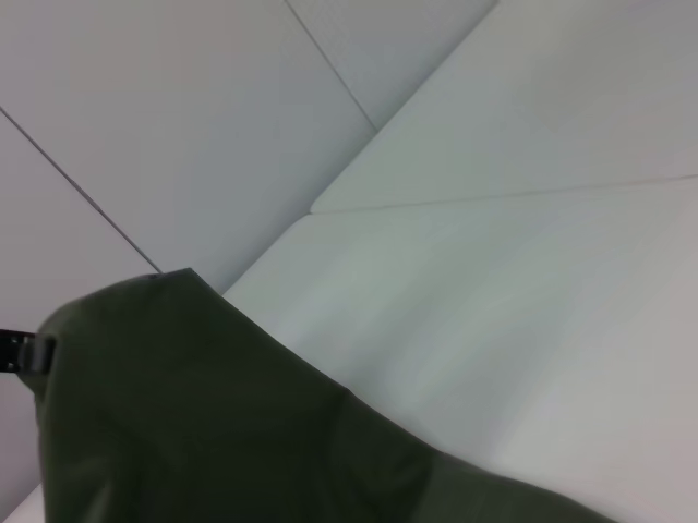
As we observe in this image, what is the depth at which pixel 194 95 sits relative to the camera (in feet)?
2.852

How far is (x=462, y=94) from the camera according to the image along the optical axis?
35.04 inches

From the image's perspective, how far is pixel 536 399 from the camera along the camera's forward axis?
381 mm

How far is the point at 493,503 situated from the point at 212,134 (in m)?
0.677

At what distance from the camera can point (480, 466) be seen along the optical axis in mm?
368

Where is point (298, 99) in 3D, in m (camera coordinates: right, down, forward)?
(-0.082, -0.237, 0.948)

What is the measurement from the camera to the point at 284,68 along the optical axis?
3.062ft

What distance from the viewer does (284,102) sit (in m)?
0.937

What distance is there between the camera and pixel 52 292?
2.597ft

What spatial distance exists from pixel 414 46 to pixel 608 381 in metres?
0.802

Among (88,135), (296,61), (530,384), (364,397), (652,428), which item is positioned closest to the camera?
(652,428)

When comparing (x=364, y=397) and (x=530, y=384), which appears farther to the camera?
(x=364, y=397)

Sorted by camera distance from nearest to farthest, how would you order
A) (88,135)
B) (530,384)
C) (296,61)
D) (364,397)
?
(530,384)
(364,397)
(88,135)
(296,61)

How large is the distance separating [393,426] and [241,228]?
546 mm

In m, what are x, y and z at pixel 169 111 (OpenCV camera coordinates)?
(-0.238, -0.197, 0.853)

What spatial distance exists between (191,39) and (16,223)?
12.47 inches

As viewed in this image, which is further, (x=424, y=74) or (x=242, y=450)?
(x=424, y=74)

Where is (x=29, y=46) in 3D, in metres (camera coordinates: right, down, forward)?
(-0.374, -0.252, 0.766)

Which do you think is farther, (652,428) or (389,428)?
(389,428)

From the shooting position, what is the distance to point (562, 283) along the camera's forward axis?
44.8 cm

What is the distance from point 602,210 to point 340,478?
266 millimetres

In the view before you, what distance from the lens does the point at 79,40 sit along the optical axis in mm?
793

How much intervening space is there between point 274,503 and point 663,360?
23.2 cm
